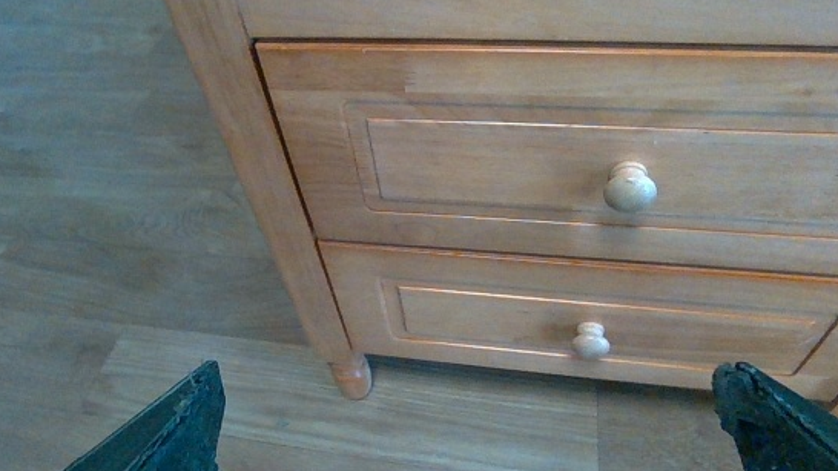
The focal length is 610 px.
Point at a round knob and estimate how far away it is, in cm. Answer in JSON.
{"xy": [631, 191], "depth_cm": 29.9}
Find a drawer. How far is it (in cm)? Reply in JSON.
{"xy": [433, 306], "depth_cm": 44.5}
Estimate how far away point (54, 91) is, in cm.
105.4
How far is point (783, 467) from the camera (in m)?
0.084
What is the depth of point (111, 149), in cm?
92.7
